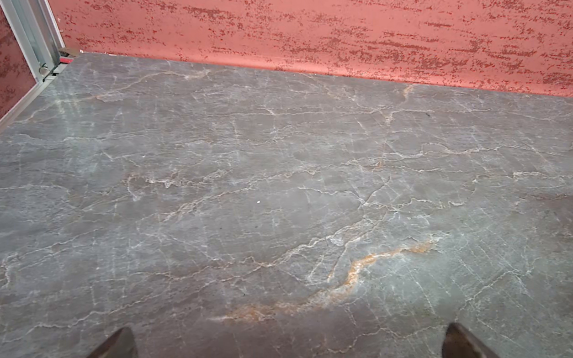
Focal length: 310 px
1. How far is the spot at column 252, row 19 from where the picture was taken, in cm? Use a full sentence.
The camera sees the spot at column 252, row 19 at a depth of 39.6 cm.
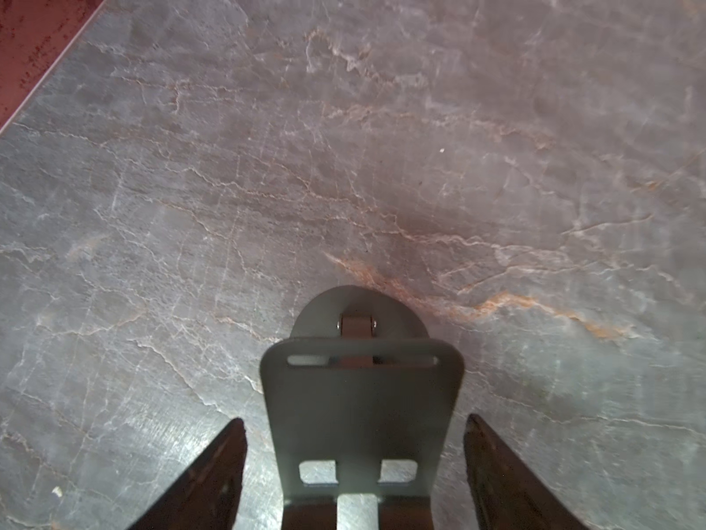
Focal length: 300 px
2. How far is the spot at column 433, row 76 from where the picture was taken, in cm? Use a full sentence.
The camera sees the spot at column 433, row 76 at a depth of 18.8 cm.
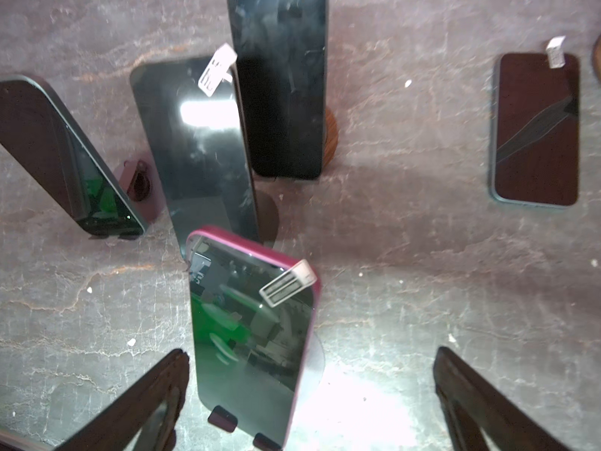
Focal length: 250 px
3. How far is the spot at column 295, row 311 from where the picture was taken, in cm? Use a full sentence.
The camera sees the spot at column 295, row 311 at a depth of 11.6 cm.
